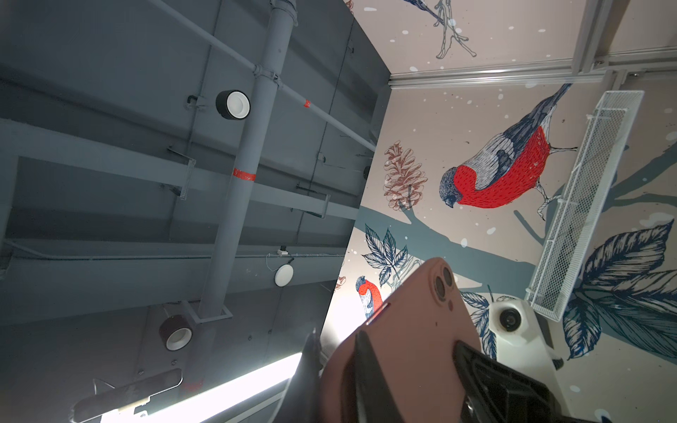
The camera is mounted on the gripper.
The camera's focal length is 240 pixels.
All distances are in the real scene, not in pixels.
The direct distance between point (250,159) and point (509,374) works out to 181.6 centimetres.
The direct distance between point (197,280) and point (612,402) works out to 232.3 centimetres.
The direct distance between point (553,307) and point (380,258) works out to 46.8 centimetres.
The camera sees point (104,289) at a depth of 158.7 centimetres.
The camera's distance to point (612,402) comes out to 49.0 centimetres.
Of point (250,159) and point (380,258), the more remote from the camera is point (250,159).
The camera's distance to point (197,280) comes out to 200.6 centimetres.
